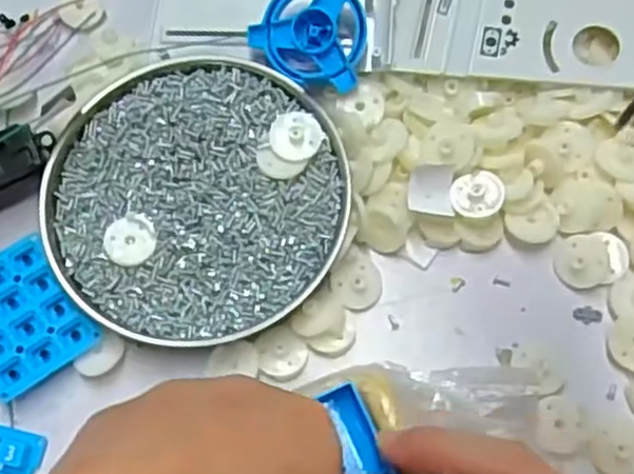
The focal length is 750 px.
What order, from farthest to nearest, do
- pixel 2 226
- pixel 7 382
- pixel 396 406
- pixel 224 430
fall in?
pixel 2 226 > pixel 7 382 > pixel 396 406 > pixel 224 430

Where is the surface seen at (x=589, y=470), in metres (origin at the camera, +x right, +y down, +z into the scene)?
(0.110, 0.095, 0.306)

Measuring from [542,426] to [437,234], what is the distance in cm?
9.3

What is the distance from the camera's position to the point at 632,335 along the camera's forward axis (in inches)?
12.73

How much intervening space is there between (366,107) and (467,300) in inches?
3.96

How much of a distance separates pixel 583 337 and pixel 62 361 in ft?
0.75

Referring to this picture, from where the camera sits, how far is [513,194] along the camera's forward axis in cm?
34.2

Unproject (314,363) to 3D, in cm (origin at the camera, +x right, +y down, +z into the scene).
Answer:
(-0.1, 5.6, 32.8)

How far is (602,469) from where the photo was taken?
0.31 metres

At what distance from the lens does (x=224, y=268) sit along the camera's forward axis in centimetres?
33.9

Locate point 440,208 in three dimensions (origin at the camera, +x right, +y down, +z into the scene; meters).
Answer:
(0.055, -0.013, 0.335)

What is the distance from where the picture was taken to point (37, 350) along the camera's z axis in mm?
323

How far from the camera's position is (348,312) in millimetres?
335

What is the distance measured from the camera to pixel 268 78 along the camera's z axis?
13.81 inches

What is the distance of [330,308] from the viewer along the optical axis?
0.33m

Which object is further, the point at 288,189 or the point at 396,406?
the point at 288,189

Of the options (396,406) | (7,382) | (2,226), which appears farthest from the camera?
(2,226)

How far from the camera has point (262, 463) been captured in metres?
0.19

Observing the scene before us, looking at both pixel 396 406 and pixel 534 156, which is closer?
pixel 396 406

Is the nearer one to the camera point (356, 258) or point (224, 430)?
point (224, 430)

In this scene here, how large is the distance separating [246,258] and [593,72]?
18.2 cm

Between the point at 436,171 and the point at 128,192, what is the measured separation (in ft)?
0.47

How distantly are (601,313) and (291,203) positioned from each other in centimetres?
14.4
